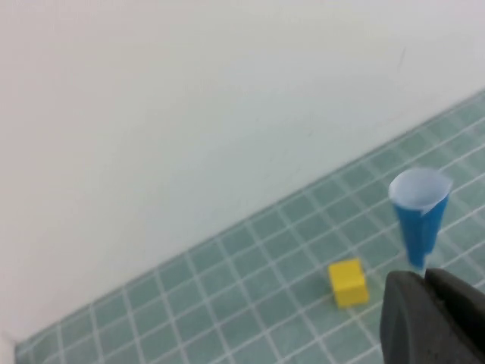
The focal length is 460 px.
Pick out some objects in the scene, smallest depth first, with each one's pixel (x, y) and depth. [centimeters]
1. blue cup: [419, 196]; 49.3 cm
2. yellow cube: [348, 281]; 52.3 cm

